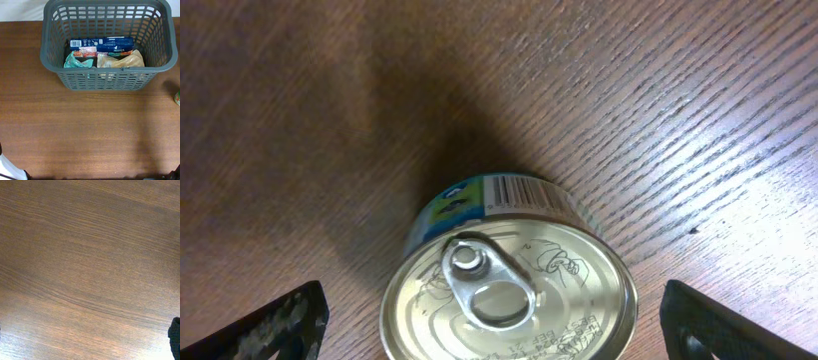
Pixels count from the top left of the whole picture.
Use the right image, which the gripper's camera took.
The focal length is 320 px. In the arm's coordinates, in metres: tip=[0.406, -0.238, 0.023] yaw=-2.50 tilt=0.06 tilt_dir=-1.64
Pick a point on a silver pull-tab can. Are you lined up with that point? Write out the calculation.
Silver pull-tab can: at (509, 290)
Going straight down, the gripper lands at: (495, 298)
Error right in the image ≈ 0.004 m
Error up in the image ≈ 0.003 m
Image right, in the arm's axes = (cos(yaw), sin(yaw)) = (cos(-2.50), sin(-2.50)) = (-0.801, -0.598)
Image up, in the arm's axes = (-sin(yaw), cos(yaw)) = (0.598, -0.801)
Move = error right * image right + error up * image up = 0.004 * (-0.801, -0.598) + 0.003 * (0.598, -0.801) = (-0.001, -0.005) m
Goal = tip + move = (0.406, -0.238) + (-0.001, -0.005) = (0.405, -0.243) m
Distance to move = sqrt((-0.001)^2 + (-0.005)^2) = 0.005 m
Lined up (within 0.02 m)? 0.005 < 0.02, so yes
